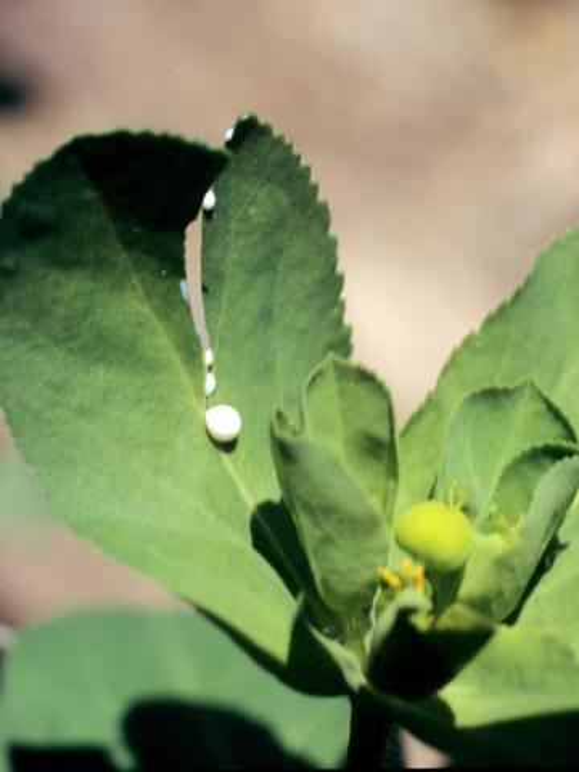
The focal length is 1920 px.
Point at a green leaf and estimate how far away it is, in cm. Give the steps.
Location: (340, 480)
Endpoints: (333, 357), (346, 618)
Span in the image = √((346 - 333)² + (618 - 357)²) = 261 px
Real span ≈ 1.0 cm
Distance = focal length × real span / span in the image = 1920 × 1.0 / 261 = 7.4 cm
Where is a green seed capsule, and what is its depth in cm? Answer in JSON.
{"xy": [436, 536], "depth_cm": 7.4}
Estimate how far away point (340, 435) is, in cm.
7.7
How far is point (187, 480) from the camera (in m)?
0.081
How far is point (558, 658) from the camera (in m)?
0.070
